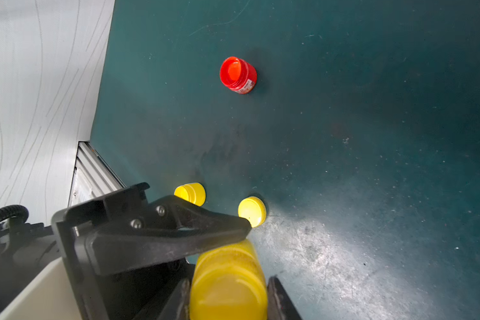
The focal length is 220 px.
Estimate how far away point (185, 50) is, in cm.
33.2
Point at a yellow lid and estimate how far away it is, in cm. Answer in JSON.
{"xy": [251, 210], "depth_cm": 25.8}
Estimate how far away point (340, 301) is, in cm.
21.3
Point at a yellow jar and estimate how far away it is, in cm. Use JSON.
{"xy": [227, 289], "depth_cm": 8.4}
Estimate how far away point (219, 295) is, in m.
0.084
